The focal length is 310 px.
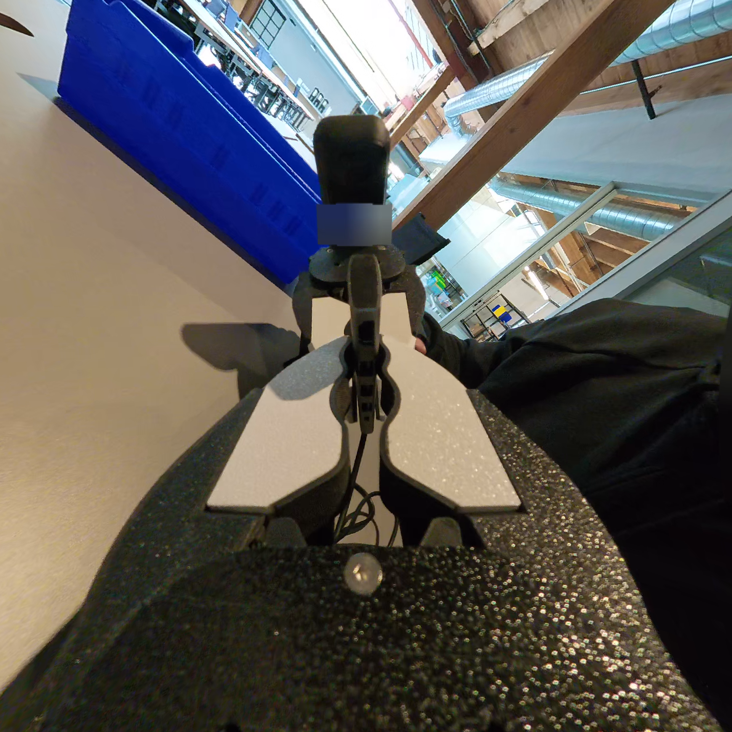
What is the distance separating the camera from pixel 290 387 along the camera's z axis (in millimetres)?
97

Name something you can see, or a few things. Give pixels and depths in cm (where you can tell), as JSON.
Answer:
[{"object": "table", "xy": [99, 317], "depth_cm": 17.8}, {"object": "slim dark grey USB hub", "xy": [366, 317], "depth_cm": 9.5}, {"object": "large blue bin", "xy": [178, 119], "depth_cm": 29.3}, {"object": "thin black cable", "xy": [356, 467]}]

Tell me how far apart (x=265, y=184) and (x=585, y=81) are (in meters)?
1.827

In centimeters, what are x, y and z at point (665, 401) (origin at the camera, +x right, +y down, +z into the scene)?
(28.0, 3.3, 28.8)

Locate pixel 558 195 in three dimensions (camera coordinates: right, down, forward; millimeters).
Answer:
(2266, -2001, 3611)

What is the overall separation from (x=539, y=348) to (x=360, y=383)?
348mm

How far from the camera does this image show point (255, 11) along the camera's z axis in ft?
16.173

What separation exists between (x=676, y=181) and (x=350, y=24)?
5.641 metres

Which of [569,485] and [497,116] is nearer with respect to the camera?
[569,485]

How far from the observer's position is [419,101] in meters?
4.883

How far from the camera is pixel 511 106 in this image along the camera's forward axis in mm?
1383

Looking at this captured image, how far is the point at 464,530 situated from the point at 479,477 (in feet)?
0.042

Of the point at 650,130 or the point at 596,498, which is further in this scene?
the point at 650,130

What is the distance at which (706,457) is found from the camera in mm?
237

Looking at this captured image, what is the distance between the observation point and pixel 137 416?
0.159m

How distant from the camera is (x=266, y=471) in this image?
0.071 meters

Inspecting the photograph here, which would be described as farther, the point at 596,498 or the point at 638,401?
the point at 638,401

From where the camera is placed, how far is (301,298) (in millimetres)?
212
